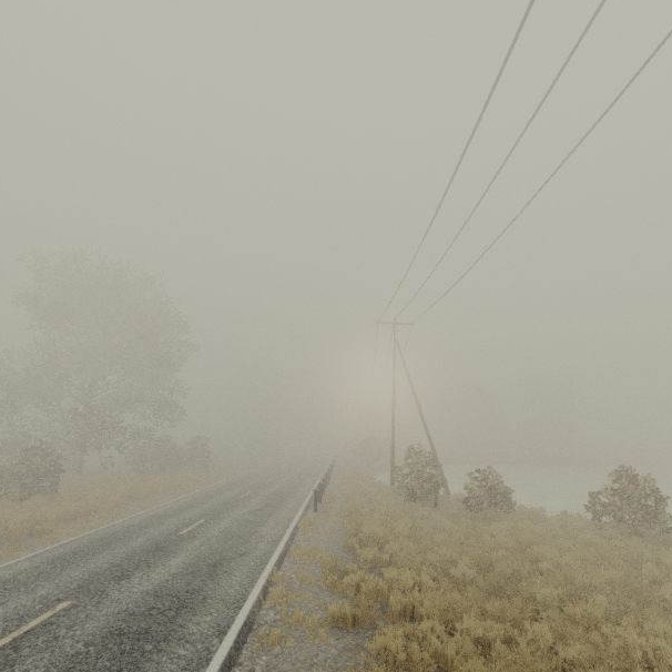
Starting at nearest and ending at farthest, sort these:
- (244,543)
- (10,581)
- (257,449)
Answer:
(10,581) < (244,543) < (257,449)

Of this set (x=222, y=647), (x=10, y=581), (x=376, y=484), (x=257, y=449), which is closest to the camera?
(x=222, y=647)

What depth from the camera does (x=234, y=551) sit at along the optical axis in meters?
10.7

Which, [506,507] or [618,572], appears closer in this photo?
[618,572]

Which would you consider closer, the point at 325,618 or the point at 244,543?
the point at 325,618

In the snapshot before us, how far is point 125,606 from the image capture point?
23.7 feet

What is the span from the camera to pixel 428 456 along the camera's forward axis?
21223 millimetres

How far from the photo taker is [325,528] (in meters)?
14.3

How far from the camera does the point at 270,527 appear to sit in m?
13.6

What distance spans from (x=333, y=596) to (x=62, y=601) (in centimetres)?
567

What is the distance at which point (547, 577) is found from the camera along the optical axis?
911 cm

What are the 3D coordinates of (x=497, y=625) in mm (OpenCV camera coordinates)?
(3014, 5422, 6643)

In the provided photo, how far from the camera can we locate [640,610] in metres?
7.47

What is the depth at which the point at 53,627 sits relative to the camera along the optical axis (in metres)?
6.42

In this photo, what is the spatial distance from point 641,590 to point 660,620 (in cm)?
173

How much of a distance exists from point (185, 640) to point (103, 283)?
1217 inches

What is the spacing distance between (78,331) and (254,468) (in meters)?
21.9

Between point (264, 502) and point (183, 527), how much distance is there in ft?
18.1

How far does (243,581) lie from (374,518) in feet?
21.9
